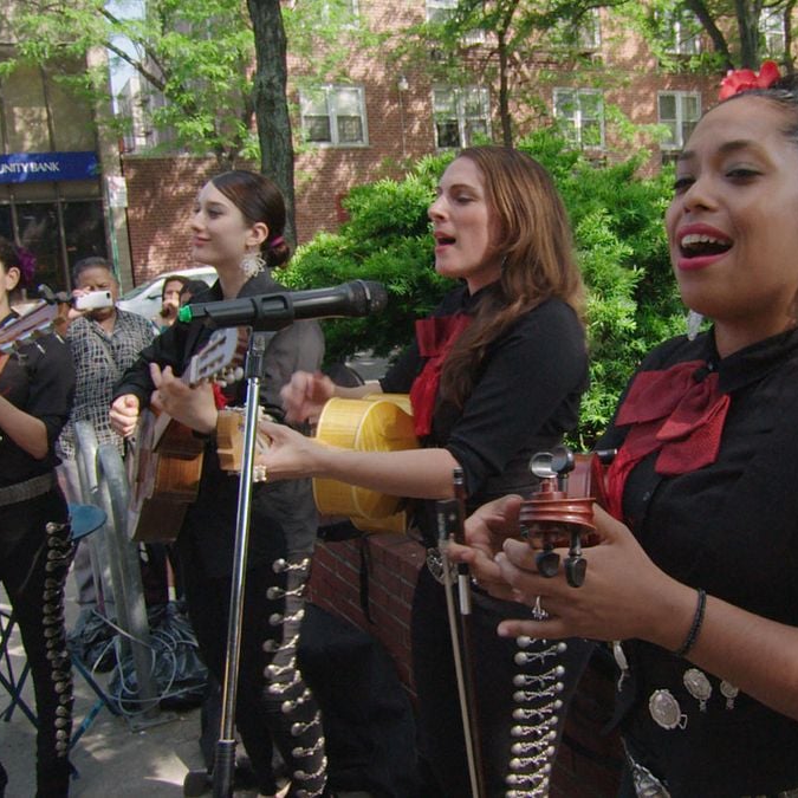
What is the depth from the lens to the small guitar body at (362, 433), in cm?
250.6
